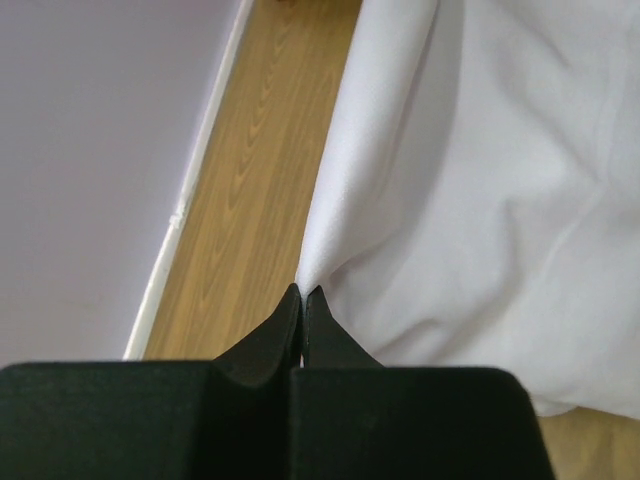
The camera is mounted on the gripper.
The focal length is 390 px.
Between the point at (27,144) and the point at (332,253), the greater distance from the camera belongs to the point at (27,144).
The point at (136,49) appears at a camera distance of 376 mm.
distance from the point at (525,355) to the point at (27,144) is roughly 393 mm
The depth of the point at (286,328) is 100 mm.
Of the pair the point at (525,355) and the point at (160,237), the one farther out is the point at (160,237).
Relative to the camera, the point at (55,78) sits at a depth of 329 mm.
